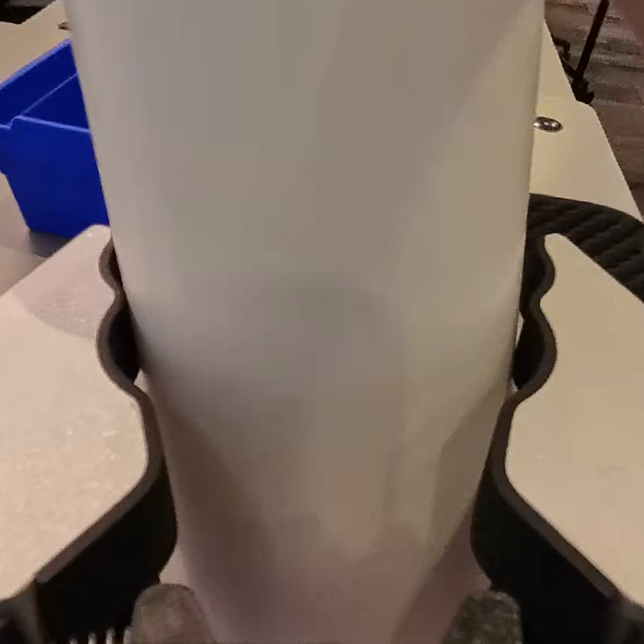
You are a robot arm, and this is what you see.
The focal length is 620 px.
Q: Need depth of the point at (576, 51) from the camera.
A: I'd estimate 2677 millimeters.
Q: Need depth of the point at (511, 295) from the camera.
A: I'd estimate 96 millimeters.
Q: Need depth of the point at (524, 130) from the camera.
A: I'd estimate 82 millimeters.
Q: Need depth of the point at (534, 187) from the camera.
A: I'd estimate 563 millimeters.
Q: Need depth of the point at (317, 215) from the camera.
A: I'd estimate 76 millimeters.
Q: Need depth of the point at (338, 119) from the camera.
A: I'd estimate 70 millimeters.
